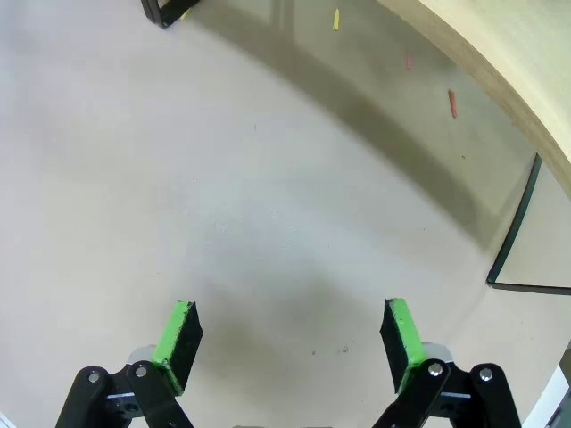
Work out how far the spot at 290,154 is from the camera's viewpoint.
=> 25.2 cm
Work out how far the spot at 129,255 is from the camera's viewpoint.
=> 22.9 cm
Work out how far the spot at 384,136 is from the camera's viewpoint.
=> 26.4 cm
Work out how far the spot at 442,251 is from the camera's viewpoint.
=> 26.2 cm
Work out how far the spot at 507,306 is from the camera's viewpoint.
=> 26.8 cm
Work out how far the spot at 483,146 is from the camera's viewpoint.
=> 27.9 cm
